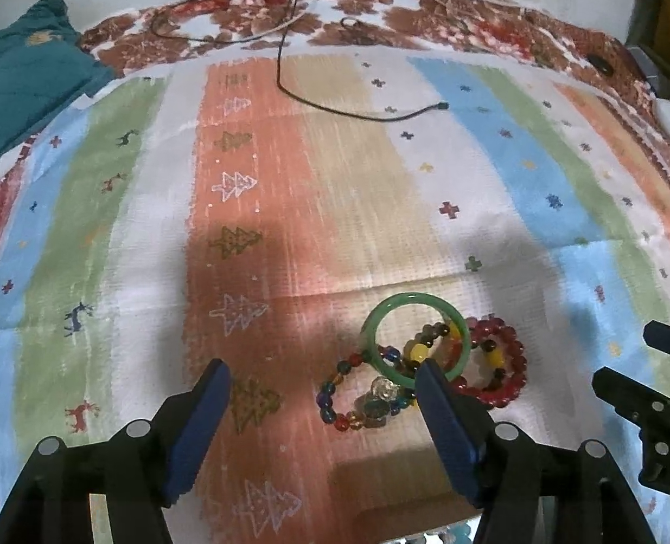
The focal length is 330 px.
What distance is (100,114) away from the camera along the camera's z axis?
0.356 metres

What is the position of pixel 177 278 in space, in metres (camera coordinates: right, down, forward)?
(-0.123, 0.004, 0.241)

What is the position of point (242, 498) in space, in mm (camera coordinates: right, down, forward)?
(-56, 139, 165)

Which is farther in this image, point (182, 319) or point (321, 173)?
point (321, 173)

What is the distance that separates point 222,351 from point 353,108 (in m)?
0.311

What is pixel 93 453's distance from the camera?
0.060 meters

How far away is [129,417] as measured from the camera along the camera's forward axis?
184 mm

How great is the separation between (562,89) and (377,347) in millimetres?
692

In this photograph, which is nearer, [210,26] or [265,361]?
[265,361]

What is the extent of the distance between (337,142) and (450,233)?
5.98 inches

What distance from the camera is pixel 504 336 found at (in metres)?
0.235

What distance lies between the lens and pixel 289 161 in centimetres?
31.5

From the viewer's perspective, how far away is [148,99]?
0.372 m

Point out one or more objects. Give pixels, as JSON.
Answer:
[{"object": "multicoloured bead bracelet", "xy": [360, 401]}, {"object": "black cable", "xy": [359, 116]}, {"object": "dark red bead bracelet", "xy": [498, 361]}, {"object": "green bangle", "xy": [414, 339]}]

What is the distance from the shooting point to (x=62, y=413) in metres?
0.177

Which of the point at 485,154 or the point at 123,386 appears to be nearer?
the point at 123,386

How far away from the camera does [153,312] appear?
0.224 metres

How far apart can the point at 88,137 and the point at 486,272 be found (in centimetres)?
50.2
